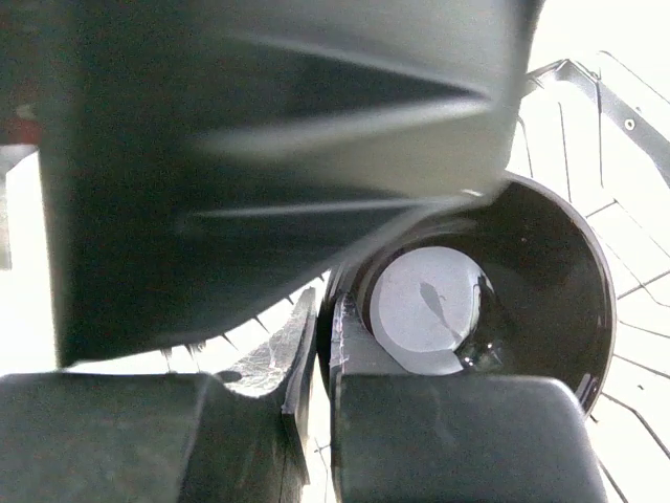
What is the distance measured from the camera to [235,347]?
0.814 ft

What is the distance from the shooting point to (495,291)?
0.184 metres

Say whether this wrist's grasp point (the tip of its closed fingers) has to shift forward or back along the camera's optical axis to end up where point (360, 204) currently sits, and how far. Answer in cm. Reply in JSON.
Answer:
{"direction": "back", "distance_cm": 9.0}

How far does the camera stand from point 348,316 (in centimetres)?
11.4

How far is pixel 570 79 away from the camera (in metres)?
0.236

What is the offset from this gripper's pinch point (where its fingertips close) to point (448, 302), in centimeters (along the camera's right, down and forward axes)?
(5.2, 0.5, 3.4)

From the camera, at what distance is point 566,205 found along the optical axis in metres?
0.145

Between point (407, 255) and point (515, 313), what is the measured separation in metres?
0.053

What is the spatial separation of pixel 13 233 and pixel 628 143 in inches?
23.31

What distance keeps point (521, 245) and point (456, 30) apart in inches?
5.48

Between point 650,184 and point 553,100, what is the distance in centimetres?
7.1

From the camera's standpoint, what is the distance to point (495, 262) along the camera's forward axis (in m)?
0.180

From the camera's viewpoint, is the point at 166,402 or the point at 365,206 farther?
the point at 365,206

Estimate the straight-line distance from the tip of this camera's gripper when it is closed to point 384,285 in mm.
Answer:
40

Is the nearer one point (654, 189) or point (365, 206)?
point (365, 206)

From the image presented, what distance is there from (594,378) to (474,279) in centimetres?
5.9

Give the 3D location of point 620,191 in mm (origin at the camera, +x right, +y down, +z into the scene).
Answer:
(165, -35, 243)

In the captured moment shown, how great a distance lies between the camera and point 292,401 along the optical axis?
64mm

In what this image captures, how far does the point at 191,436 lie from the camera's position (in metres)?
0.034

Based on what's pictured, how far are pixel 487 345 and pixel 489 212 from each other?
61mm

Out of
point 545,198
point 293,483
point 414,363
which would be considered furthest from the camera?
point 414,363

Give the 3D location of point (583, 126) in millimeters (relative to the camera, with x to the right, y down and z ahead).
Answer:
(139, -71, 236)

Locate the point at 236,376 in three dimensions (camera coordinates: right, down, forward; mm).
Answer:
(-19, 23, 73)

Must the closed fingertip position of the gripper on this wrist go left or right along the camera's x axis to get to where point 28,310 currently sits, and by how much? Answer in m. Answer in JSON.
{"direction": "left", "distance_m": 0.318}

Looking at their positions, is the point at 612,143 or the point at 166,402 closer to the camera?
the point at 166,402

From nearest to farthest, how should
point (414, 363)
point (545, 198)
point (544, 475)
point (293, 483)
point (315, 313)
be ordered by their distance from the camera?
point (544, 475) < point (293, 483) < point (315, 313) < point (545, 198) < point (414, 363)

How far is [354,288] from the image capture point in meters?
0.166
